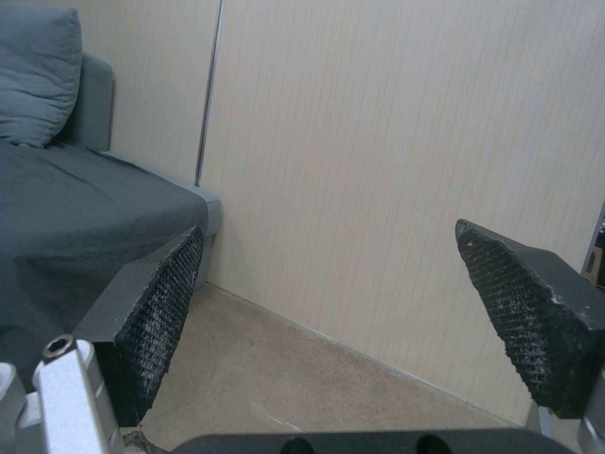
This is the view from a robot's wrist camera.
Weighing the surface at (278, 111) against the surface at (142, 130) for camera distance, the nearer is the surface at (278, 111).
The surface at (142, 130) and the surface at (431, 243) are 1136 millimetres apart.
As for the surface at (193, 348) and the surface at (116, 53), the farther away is the surface at (116, 53).
